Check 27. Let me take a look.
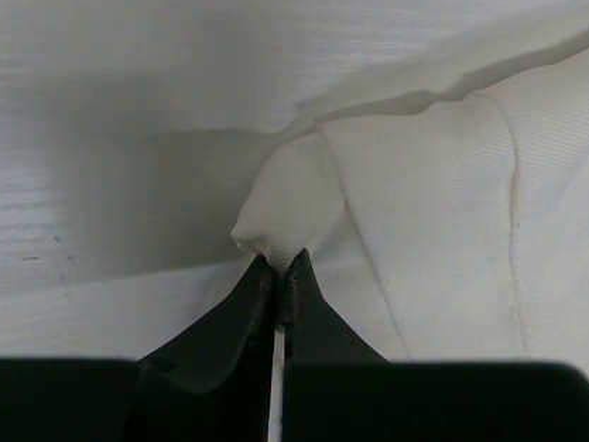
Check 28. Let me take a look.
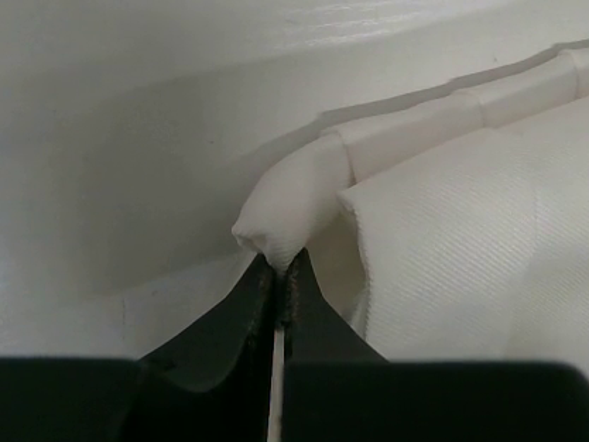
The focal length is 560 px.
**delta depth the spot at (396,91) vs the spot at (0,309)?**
0.023 meters

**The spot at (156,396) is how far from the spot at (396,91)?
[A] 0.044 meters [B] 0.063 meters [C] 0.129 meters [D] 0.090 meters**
[C] 0.129 meters

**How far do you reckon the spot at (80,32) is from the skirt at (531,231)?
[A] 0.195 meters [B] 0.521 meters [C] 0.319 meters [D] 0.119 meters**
[D] 0.119 meters

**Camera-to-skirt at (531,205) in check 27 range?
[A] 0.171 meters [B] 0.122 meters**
[A] 0.171 meters

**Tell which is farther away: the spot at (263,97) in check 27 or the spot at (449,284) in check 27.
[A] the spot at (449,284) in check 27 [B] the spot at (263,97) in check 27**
[A] the spot at (449,284) in check 27

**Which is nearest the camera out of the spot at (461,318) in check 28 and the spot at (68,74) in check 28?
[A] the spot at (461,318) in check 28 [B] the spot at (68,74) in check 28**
[B] the spot at (68,74) in check 28

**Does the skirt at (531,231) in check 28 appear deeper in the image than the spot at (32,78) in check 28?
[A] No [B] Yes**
[B] Yes

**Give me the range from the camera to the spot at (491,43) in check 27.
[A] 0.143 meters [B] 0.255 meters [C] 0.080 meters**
[A] 0.143 meters

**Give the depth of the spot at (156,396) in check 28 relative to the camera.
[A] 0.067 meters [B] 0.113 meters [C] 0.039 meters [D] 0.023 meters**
[C] 0.039 meters

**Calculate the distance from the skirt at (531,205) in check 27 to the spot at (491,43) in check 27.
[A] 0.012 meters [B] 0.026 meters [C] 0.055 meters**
[C] 0.055 meters

